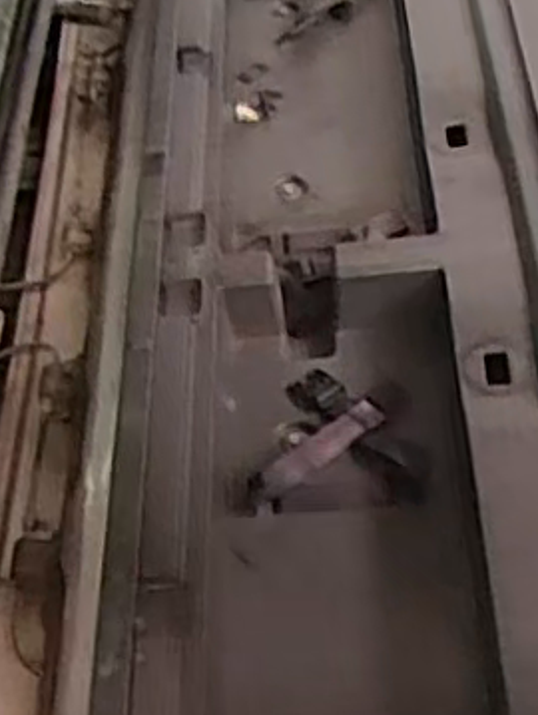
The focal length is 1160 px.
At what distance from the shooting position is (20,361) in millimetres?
841

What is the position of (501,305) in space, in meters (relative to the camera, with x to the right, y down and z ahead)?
(0.149, -0.032, 0.757)

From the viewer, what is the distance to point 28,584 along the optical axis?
2.239 feet

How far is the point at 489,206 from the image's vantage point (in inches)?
32.86

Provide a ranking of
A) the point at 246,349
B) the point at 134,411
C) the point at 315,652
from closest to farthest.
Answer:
the point at 315,652 → the point at 134,411 → the point at 246,349

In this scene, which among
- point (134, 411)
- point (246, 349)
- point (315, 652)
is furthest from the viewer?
point (246, 349)

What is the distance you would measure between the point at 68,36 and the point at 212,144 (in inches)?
9.37

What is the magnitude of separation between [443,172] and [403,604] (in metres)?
0.34

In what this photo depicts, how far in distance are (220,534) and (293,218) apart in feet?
1.03

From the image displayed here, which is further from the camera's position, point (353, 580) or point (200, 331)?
point (200, 331)

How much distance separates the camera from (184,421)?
73.0 cm

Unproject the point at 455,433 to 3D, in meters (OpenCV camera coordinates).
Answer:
(0.117, 0.048, 0.731)

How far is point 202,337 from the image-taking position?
77.9cm

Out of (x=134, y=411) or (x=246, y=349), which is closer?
(x=134, y=411)

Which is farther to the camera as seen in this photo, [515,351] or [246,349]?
[246,349]

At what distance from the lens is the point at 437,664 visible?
0.63 m

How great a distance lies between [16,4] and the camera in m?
1.05

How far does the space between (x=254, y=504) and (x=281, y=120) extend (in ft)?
1.31

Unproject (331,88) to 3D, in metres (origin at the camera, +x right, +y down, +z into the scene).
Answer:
(0.054, -0.231, 1.039)

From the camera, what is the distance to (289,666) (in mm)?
627

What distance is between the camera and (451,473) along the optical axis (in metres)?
0.72

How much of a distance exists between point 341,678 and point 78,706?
149 millimetres

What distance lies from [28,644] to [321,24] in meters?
0.64
